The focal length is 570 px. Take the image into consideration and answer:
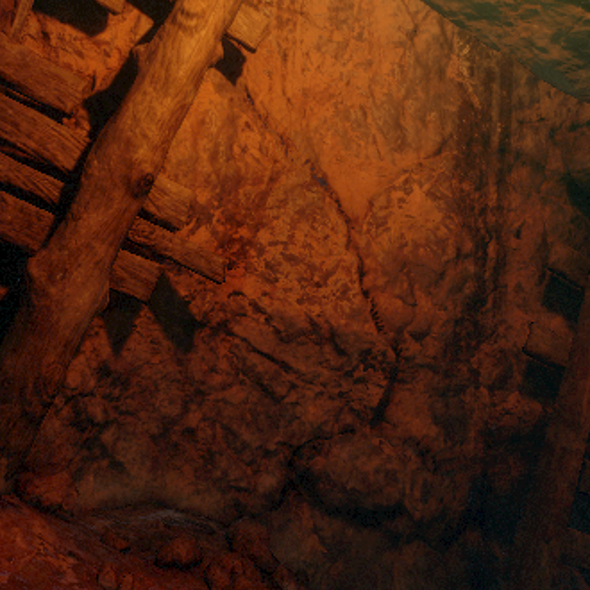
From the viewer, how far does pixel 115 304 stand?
11.3 feet

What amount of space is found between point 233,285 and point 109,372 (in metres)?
1.04

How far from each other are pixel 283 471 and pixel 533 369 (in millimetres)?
2311

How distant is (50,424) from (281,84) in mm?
2870

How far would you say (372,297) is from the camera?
4285mm

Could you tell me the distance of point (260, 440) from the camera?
13.9 ft

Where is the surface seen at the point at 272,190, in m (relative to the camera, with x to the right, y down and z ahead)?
(-0.18, -0.78, 4.17)

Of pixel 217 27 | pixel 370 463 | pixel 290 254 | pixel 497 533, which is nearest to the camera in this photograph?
pixel 217 27

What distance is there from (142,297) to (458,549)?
317 cm

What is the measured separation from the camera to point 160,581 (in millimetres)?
2944

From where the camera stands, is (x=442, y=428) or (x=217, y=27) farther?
(x=442, y=428)

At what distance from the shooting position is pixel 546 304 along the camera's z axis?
510 centimetres

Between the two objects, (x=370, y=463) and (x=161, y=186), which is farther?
(x=370, y=463)

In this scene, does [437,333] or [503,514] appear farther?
[503,514]

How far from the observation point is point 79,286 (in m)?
2.91

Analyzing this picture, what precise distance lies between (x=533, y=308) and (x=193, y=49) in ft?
11.7

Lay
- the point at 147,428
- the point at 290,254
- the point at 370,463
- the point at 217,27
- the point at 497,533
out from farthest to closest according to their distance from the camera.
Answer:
the point at 497,533 > the point at 370,463 > the point at 290,254 > the point at 147,428 > the point at 217,27

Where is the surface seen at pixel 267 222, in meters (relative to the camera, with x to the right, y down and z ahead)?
(-0.21, -0.54, 4.13)

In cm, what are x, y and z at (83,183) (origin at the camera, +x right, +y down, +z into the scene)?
(-115, -61, 300)

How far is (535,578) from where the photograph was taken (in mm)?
4217

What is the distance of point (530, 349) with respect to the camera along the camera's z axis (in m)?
4.50

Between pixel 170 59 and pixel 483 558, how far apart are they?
14.6 feet

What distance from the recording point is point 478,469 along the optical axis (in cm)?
489
